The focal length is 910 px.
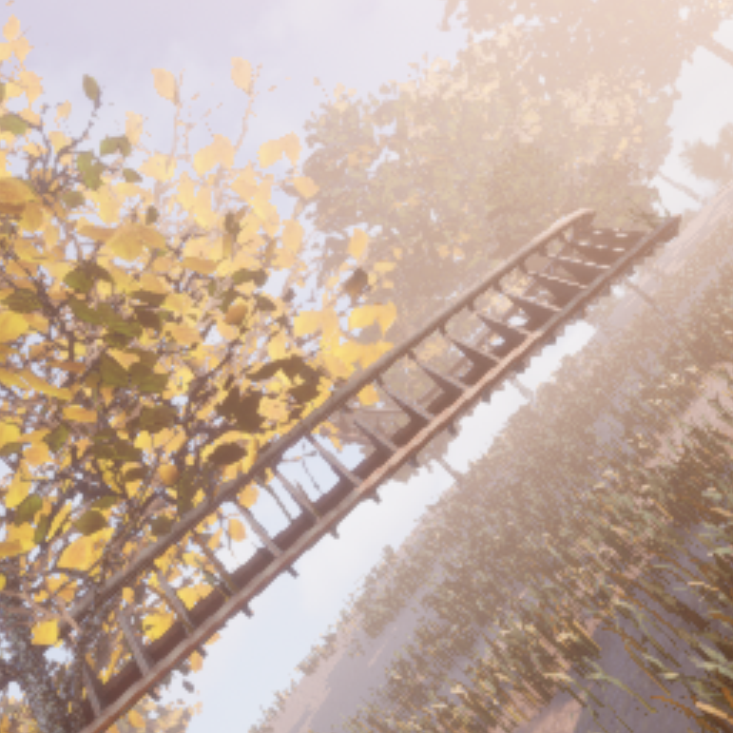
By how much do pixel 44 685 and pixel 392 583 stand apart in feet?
147

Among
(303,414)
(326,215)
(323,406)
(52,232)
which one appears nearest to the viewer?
(52,232)

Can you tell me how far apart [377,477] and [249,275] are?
13.8 ft

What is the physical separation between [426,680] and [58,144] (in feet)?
91.4

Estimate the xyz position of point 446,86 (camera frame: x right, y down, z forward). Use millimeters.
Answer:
(5570, -19902, 61469)

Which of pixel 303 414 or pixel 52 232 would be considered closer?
pixel 52 232

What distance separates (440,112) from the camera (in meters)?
59.1

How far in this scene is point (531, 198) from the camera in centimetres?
4493

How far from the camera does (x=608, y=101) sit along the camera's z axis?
201ft

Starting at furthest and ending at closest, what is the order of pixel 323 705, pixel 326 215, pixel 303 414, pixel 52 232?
pixel 326 215
pixel 323 705
pixel 303 414
pixel 52 232

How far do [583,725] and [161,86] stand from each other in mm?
13298

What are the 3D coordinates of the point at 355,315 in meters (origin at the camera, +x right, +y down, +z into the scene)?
(-0.25, -1.22, 18.91)

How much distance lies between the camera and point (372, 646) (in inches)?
2151

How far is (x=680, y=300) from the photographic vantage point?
52.3m

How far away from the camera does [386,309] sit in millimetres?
18716

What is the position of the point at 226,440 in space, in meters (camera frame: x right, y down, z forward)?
(-2.55, 1.17, 17.09)

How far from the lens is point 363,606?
65.3 m

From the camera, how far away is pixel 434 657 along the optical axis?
34837mm

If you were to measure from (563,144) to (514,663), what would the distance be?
48.7 metres

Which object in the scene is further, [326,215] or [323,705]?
[326,215]

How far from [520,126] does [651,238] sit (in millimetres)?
39037

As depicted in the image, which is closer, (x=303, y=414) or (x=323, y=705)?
(x=303, y=414)

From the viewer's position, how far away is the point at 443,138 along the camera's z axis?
5607 centimetres
